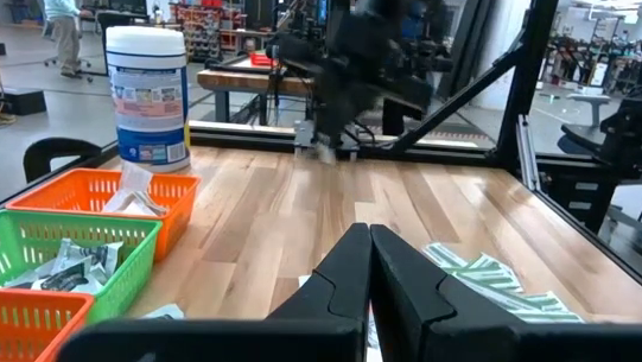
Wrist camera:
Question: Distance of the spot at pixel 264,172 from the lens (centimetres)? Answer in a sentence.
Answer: It's 66.1 centimeters away.

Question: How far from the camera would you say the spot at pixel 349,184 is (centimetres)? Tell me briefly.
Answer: 64.0 centimeters from the camera.

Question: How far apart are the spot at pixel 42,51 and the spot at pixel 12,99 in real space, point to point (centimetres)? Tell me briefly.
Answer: Best guess: 170.3 centimeters.

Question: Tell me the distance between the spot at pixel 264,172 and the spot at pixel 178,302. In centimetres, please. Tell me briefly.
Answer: Somewhere around 33.3 centimeters.

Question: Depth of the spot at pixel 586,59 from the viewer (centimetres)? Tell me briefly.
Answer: Around 365.0 centimeters.

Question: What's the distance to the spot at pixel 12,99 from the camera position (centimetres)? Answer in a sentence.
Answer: It's about 362.9 centimeters away.

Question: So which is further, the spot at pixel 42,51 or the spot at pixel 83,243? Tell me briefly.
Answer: Looks like the spot at pixel 42,51.

